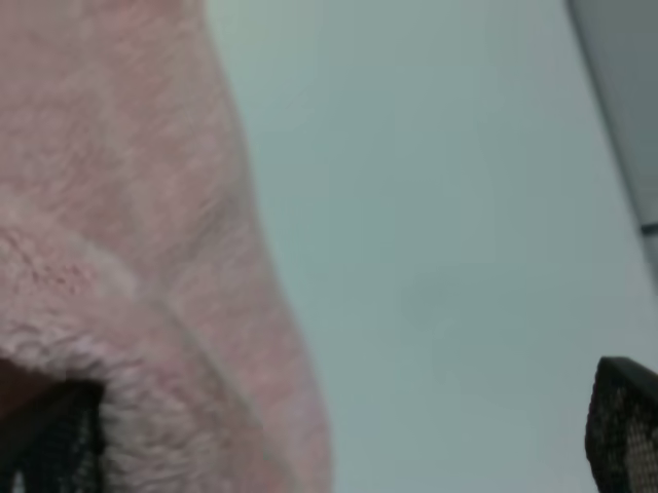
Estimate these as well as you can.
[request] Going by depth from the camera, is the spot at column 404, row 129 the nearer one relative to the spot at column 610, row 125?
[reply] Yes
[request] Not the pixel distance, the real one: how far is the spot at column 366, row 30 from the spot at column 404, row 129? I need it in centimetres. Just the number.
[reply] 4.0
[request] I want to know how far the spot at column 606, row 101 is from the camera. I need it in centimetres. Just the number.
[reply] 35.1
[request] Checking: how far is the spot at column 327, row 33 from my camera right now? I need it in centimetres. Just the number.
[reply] 22.7
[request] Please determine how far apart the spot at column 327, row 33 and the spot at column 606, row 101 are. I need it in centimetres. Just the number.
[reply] 19.8
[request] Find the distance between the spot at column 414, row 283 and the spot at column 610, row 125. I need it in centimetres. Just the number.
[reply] 16.9
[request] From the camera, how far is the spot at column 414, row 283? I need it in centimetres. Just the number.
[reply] 24.1
